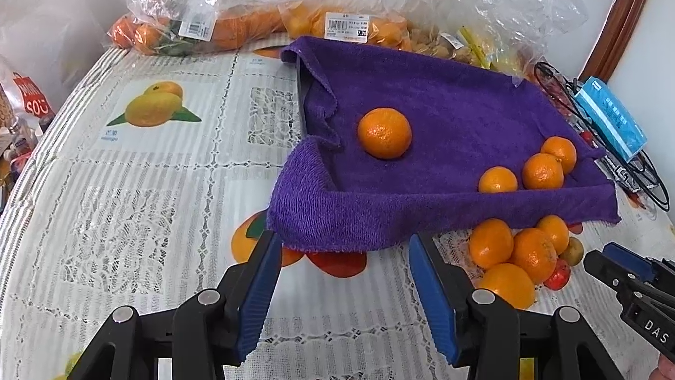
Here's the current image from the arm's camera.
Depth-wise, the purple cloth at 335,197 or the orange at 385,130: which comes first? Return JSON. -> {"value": "purple cloth"}
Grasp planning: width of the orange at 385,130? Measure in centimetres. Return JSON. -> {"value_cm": 4.1}
